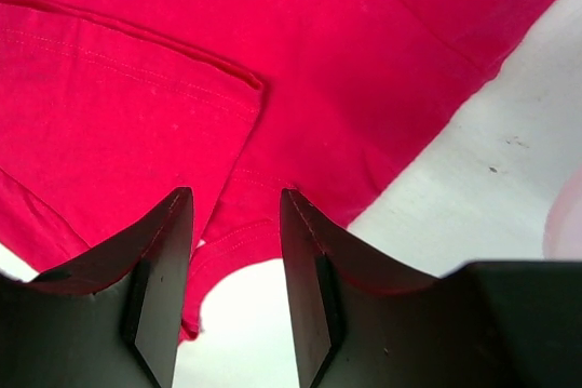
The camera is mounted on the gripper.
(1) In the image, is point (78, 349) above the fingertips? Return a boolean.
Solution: false
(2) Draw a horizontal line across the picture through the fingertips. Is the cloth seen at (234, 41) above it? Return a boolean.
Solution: true
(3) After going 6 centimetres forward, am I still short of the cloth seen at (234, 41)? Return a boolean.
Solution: true
